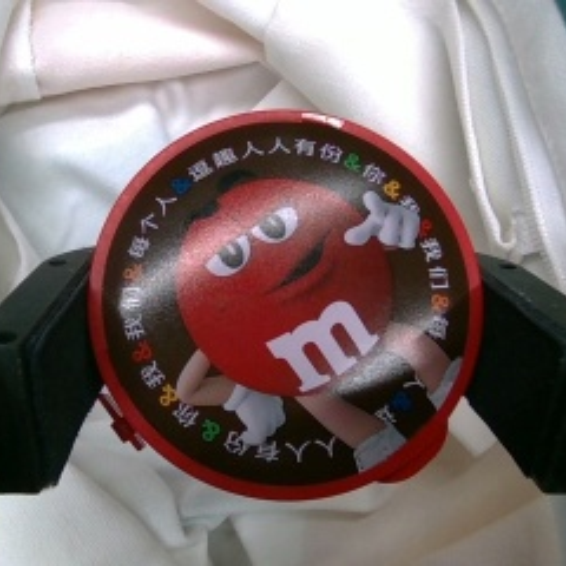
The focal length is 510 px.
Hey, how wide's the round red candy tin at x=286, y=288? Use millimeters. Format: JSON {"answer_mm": 57}
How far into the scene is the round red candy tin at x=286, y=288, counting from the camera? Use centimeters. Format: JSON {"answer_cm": 7.2}
